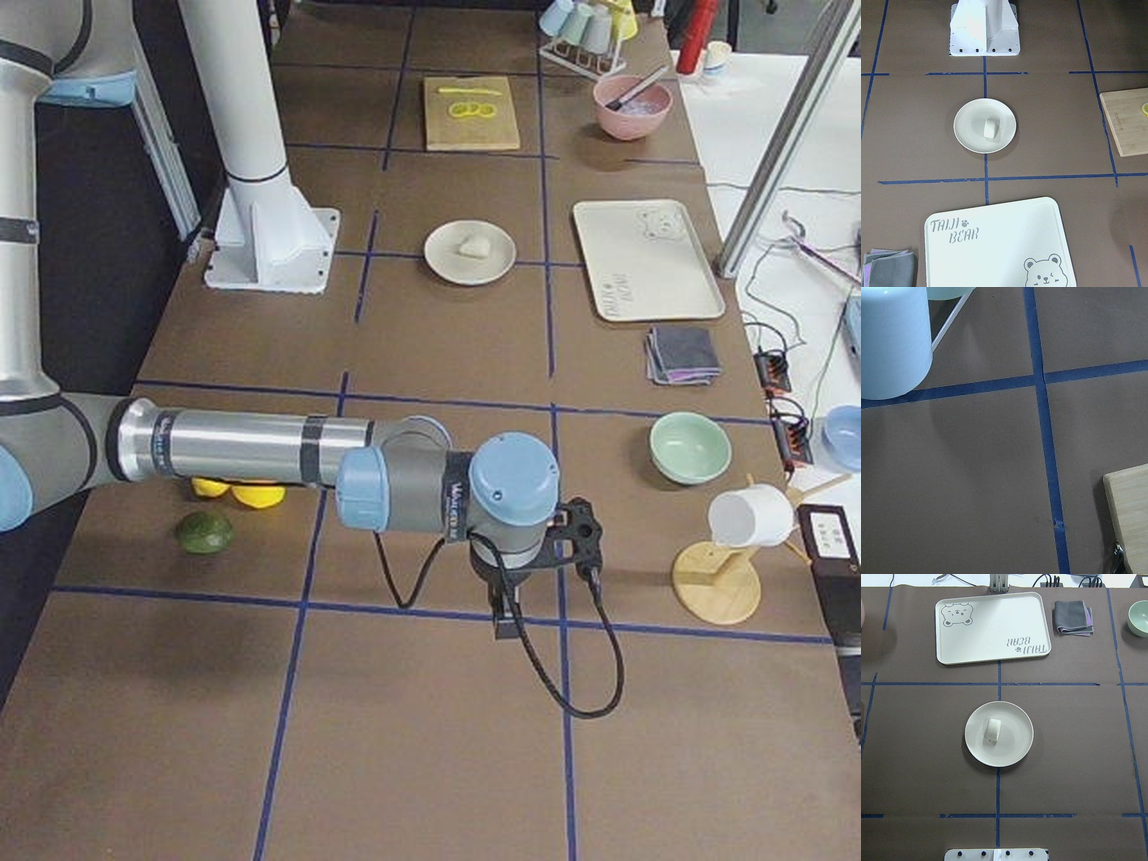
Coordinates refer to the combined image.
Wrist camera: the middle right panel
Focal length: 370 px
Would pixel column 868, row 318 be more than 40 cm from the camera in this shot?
no
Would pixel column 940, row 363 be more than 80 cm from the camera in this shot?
no
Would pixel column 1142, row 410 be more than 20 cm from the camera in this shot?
yes
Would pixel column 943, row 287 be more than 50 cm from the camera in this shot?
no
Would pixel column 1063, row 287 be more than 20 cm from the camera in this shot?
yes
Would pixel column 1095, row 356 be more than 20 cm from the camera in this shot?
yes
